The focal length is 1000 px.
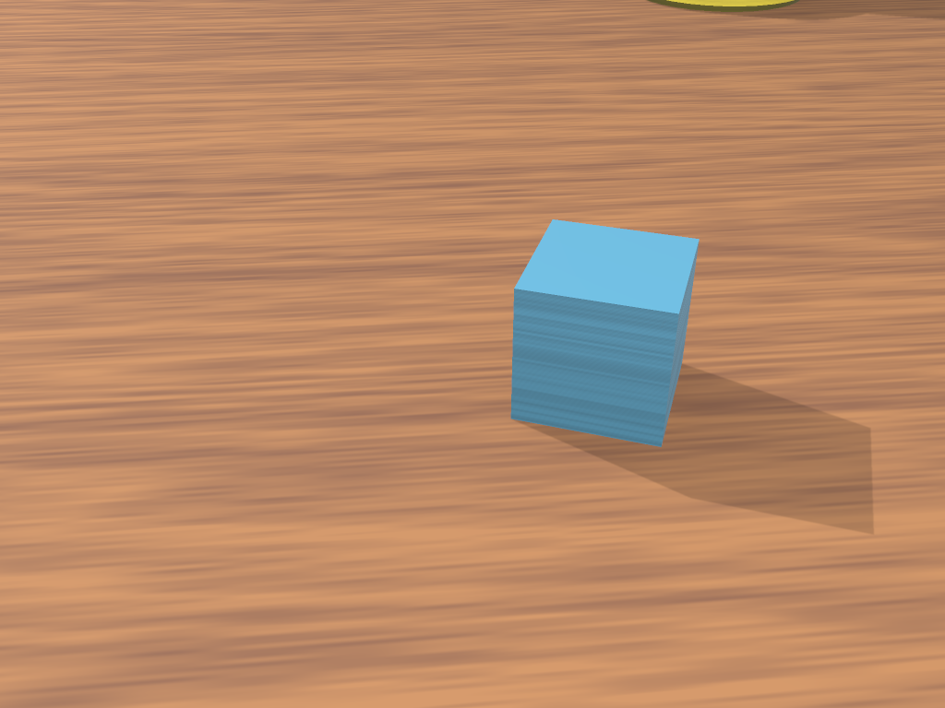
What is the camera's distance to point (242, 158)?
0.377 meters

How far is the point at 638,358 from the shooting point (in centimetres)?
22.2

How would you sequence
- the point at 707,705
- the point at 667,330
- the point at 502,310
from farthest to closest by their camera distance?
1. the point at 502,310
2. the point at 667,330
3. the point at 707,705

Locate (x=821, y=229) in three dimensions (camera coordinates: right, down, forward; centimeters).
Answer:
(11.5, -4.1, 32.7)

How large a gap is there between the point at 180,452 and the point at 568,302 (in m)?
0.096

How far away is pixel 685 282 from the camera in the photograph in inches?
8.81

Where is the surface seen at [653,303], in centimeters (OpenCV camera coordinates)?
(3.9, -1.1, 21.6)

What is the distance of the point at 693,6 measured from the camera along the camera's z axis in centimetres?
54.8

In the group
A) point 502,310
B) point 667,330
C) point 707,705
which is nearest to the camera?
point 707,705

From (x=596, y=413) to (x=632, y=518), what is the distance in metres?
0.030

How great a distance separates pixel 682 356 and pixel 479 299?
6.3cm

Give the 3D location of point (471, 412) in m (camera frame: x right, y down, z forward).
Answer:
(0.000, 0.014, 0.244)

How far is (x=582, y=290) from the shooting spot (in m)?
0.221

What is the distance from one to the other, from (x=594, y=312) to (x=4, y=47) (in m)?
0.405

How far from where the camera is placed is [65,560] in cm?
20.3

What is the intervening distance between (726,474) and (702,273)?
3.70 inches

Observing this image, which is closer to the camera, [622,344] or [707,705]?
[707,705]

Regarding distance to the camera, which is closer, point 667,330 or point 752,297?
point 667,330

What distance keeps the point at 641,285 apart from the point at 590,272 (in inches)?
0.49

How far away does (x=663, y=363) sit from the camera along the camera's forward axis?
0.723ft

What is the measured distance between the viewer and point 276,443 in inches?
9.22

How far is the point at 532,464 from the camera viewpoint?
0.228 m
